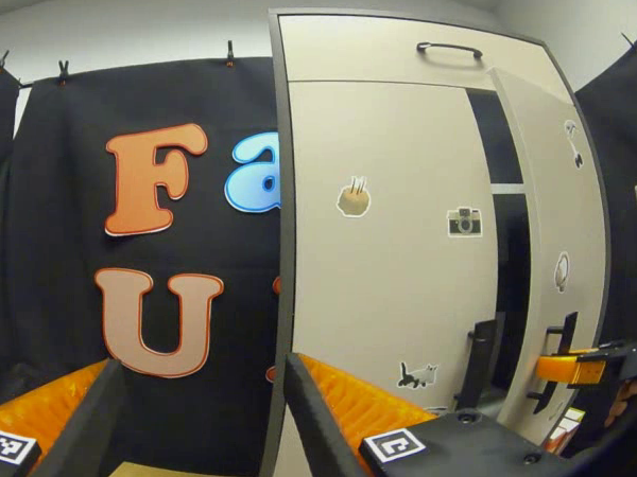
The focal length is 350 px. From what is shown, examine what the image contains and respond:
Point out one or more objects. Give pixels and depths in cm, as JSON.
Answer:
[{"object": "shoe cabinet", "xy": [372, 49], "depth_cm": 42.0}]

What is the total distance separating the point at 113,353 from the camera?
28.62 inches

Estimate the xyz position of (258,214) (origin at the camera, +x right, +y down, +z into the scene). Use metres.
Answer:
(-0.148, -0.067, 0.827)

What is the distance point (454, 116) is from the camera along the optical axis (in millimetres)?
414

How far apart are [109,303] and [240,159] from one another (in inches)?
21.72

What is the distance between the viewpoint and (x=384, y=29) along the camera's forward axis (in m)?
0.428

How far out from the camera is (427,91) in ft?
1.365

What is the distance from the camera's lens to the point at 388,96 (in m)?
0.411

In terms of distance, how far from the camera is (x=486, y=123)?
419mm

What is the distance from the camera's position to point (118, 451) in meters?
0.706

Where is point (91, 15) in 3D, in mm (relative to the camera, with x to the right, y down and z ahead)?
(-1249, -1571, 1288)

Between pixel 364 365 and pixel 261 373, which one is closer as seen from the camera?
pixel 364 365

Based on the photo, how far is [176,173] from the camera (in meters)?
0.801

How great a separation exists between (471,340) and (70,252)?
908 millimetres

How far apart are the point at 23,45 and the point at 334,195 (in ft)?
7.723

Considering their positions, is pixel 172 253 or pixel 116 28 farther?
pixel 116 28

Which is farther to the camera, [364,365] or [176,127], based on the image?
[176,127]

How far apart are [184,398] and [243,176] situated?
2.252 feet
